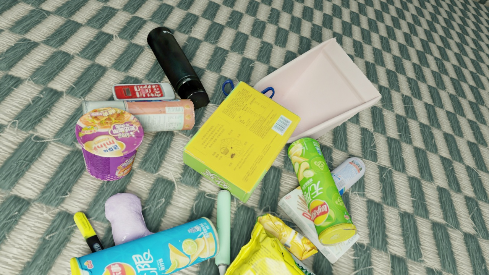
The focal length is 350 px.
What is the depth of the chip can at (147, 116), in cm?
72.0
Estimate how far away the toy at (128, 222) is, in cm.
58.8
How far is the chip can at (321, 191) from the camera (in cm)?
70.3
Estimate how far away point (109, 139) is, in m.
0.58
